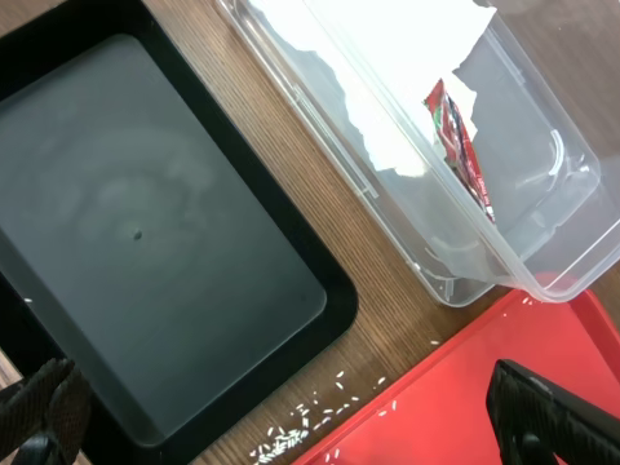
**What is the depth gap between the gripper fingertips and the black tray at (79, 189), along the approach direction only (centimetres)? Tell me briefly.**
19.8 centimeters along the approach axis.

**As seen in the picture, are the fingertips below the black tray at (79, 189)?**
Yes.

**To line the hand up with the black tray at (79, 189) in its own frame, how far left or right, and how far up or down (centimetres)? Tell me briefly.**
Move 14.3 centimeters left and 2.6 centimeters down.

